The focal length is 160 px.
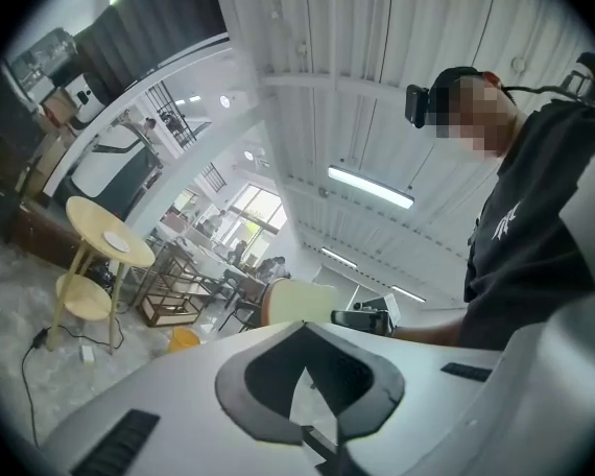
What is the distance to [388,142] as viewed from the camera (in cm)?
141.4

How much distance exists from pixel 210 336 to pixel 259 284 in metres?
1.994

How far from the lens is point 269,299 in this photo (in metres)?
0.189

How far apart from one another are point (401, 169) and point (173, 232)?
274.0 cm

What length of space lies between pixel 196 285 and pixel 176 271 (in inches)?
11.85

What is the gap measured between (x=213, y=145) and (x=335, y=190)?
76.68 inches

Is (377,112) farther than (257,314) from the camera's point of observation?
No

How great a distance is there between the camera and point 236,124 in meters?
1.465

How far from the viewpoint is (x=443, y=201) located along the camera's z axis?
152.0cm

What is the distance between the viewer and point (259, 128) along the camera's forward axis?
1928 mm

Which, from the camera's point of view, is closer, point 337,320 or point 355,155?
point 337,320

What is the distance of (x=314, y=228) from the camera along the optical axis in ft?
14.341

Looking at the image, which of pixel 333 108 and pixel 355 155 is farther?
pixel 355 155

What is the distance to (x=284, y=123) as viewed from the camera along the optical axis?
194.1 centimetres

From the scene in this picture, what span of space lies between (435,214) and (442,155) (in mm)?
917

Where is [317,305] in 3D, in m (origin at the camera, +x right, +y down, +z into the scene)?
(0.031, 0.104, 0.230)

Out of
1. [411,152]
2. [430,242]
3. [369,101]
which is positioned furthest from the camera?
[430,242]

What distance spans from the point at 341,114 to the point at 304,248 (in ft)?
12.886

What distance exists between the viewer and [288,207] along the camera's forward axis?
364.4cm

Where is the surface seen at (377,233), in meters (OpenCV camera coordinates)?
(1.584, -0.100, 2.912)

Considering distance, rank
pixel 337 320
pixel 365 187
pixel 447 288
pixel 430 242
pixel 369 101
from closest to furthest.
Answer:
pixel 337 320 → pixel 369 101 → pixel 365 187 → pixel 430 242 → pixel 447 288

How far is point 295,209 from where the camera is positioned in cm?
396.2

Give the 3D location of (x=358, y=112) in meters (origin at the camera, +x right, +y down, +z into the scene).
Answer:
(0.616, -1.315, 1.325)
